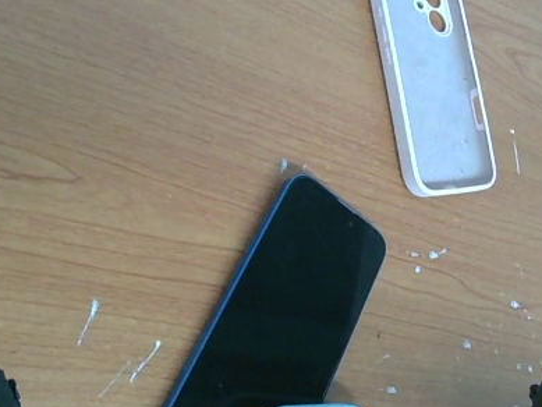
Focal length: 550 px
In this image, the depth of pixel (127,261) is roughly 23.3 cm.
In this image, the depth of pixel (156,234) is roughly 24.2 cm.
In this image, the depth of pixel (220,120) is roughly 26.9 cm.
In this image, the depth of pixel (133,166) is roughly 24.1 cm.
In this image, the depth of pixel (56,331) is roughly 21.3 cm.
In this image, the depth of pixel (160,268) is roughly 24.0 cm.
